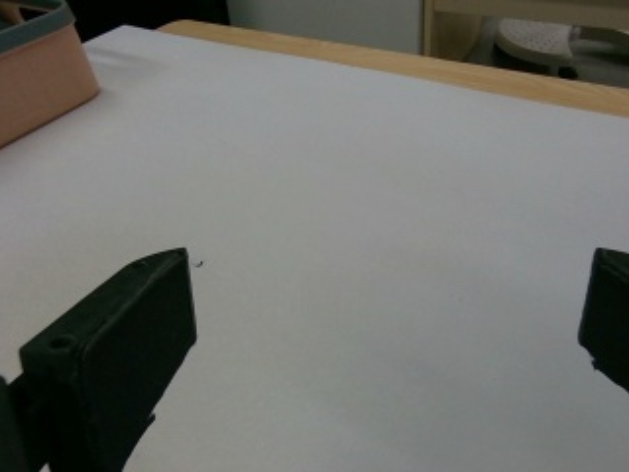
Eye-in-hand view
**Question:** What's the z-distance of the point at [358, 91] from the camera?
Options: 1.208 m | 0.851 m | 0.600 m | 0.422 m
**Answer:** 0.422 m

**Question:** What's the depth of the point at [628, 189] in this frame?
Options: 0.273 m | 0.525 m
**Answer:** 0.273 m

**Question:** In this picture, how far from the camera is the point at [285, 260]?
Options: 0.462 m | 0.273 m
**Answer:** 0.273 m

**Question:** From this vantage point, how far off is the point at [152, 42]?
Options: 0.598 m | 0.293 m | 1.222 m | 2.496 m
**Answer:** 0.598 m

